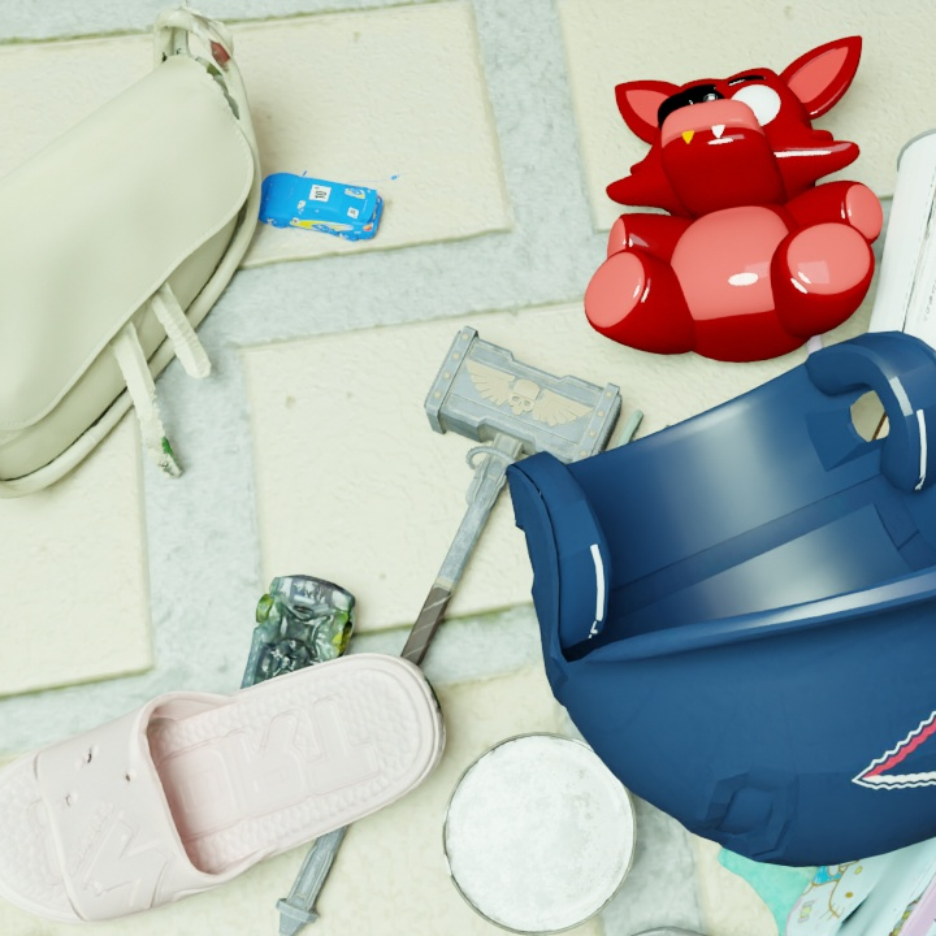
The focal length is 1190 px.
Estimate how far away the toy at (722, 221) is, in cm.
67.2
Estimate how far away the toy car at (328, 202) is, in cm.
68.4
